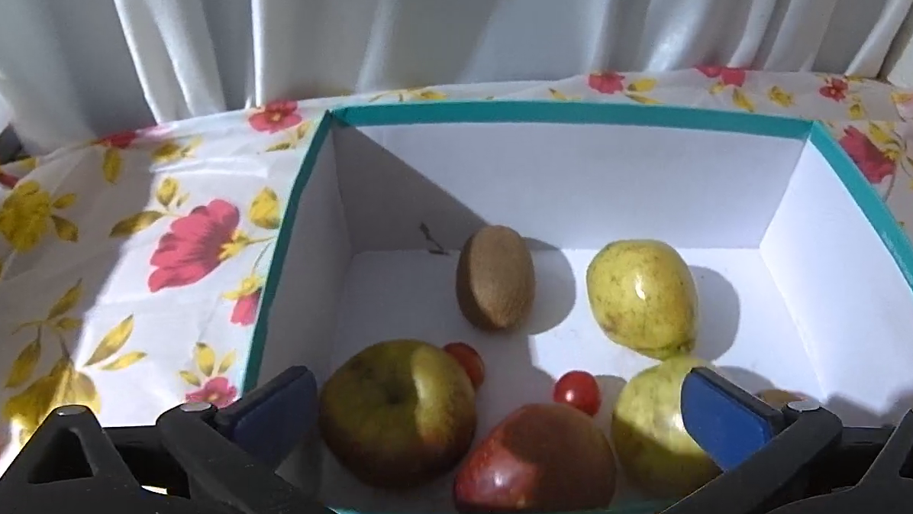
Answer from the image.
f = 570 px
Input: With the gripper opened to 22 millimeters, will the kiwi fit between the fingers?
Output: no
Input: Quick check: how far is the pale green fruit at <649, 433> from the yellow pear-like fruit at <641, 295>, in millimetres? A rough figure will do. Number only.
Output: 71
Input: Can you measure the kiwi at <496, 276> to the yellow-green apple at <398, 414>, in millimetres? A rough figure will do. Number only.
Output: 105
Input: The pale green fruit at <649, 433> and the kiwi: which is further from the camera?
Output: kiwi
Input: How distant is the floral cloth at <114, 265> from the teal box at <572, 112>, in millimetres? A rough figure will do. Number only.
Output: 324
